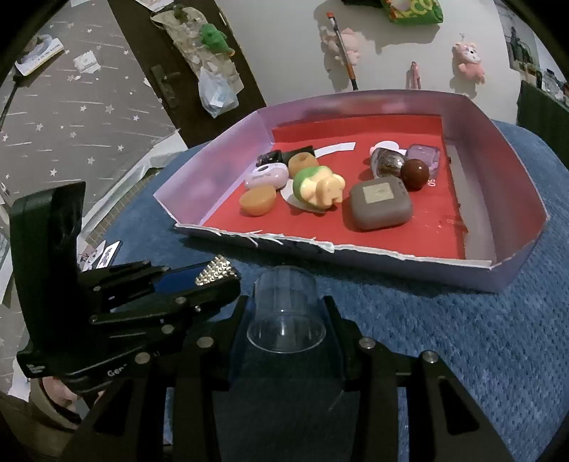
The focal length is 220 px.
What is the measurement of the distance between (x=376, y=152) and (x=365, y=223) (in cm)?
8.4

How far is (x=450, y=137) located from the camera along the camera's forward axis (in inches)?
7.61

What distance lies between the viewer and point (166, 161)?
753 mm

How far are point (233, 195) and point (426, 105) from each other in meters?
0.276

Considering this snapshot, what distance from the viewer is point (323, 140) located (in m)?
0.283

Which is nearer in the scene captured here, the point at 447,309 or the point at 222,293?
the point at 447,309

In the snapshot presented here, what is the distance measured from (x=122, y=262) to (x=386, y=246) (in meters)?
0.373

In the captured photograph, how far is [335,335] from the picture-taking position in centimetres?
8.5

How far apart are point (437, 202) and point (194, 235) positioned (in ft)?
0.805

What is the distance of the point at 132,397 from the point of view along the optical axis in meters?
0.044

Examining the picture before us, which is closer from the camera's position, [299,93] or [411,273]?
[411,273]

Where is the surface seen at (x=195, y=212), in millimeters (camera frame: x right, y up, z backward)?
(-110, 42, -251)

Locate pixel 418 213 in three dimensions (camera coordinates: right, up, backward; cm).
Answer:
(10.7, 2.7, -15.0)

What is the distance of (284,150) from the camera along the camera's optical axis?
0.999 ft

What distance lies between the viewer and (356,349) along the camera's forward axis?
0.075 m

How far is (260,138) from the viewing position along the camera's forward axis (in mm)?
322

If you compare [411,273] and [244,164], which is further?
[244,164]
